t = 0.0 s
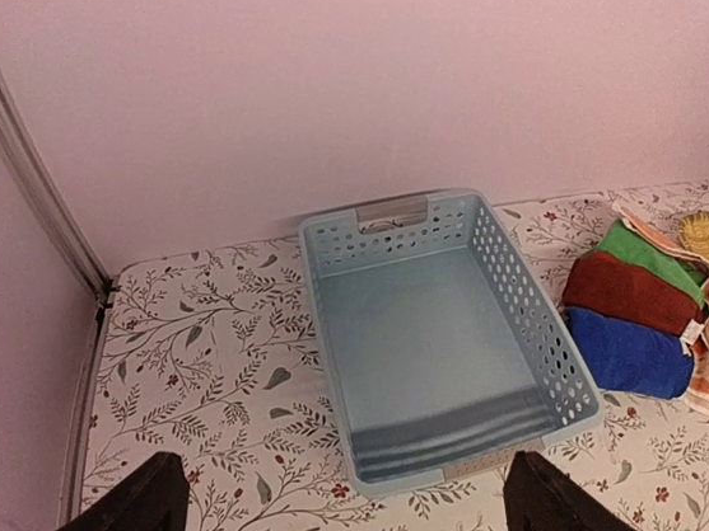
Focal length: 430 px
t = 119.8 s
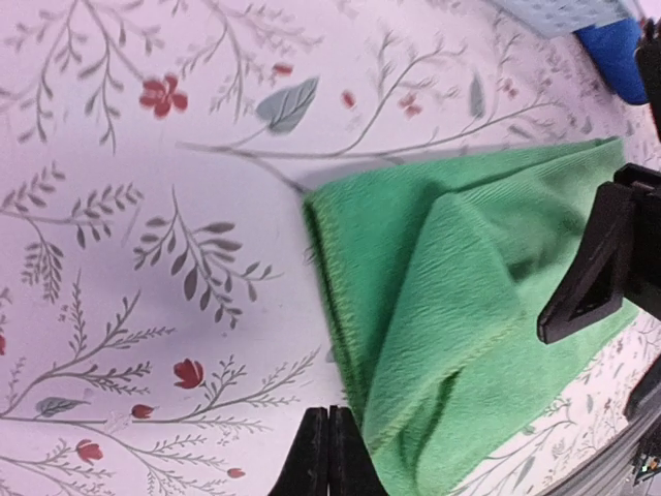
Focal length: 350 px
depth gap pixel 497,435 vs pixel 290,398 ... 2.8 cm
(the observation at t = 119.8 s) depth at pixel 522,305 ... 12.1 cm
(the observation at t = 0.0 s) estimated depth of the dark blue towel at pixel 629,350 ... 35.7 cm
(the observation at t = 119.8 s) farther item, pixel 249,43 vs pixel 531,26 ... pixel 531,26
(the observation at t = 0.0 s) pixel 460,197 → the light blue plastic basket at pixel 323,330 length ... 21.9 cm
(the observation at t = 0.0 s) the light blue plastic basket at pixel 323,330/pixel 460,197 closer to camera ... the light blue plastic basket at pixel 323,330
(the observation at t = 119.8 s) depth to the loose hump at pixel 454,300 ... 12.3 cm
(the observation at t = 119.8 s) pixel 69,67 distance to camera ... 10.0 cm
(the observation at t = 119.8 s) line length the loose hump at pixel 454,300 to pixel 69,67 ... 17.4 cm
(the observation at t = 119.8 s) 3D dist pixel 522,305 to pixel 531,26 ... 21.4 cm
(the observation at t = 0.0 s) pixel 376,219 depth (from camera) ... 47.1 cm
